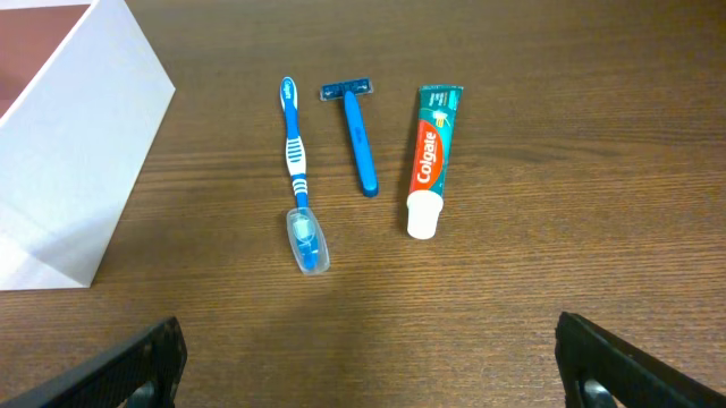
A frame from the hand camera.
Would a person facing the camera see the blue toothbrush at (297,176) to the right of the Colgate toothpaste tube at (429,159)?
Answer: yes
To carry the blue toothbrush at (297,176) over to the Colgate toothpaste tube at (429,159), should the arm head toward the left side of the frame?
Answer: no
